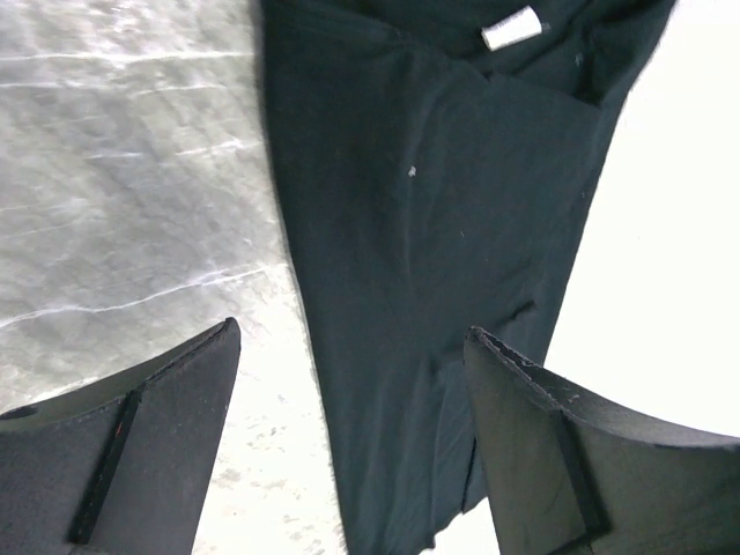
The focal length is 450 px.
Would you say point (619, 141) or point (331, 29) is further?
point (619, 141)

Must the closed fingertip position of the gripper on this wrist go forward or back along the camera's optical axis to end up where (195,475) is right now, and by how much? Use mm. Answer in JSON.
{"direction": "back", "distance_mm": 35}

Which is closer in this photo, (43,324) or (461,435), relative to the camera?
(43,324)

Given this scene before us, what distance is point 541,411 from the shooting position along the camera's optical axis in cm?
8.3

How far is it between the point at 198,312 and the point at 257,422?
4.24 inches

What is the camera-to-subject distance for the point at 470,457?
589 mm

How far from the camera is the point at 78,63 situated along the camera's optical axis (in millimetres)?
155

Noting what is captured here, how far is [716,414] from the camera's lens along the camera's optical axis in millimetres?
770

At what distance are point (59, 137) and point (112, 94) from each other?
25 mm

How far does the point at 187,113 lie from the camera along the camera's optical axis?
0.184m

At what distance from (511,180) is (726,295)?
1.618ft

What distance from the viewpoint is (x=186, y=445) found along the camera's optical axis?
0.108 meters

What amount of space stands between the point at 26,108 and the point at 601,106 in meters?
0.366

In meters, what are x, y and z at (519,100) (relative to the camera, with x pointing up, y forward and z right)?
(0.117, 0.290, 0.098)

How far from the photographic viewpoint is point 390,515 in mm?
525

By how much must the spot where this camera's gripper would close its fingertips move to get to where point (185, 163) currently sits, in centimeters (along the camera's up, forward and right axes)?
(6.8, 4.5, -7.3)

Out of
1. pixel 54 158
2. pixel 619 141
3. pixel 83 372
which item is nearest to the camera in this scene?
pixel 54 158

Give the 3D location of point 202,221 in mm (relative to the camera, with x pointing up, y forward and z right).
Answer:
(28, 212, -78)

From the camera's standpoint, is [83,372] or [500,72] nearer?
[83,372]

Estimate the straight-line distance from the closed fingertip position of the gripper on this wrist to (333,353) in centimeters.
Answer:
17.1

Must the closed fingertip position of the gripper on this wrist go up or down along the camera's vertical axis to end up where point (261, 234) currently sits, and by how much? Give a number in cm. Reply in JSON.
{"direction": "up", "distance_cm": 4.2}

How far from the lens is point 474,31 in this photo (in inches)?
9.60

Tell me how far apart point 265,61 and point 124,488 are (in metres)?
0.170

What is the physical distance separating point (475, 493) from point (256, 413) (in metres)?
0.485

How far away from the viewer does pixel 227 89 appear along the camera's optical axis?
189mm

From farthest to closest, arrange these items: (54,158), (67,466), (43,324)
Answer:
(43,324) > (54,158) > (67,466)

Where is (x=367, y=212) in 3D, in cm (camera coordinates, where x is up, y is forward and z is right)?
(4.0, 26.4, -0.1)
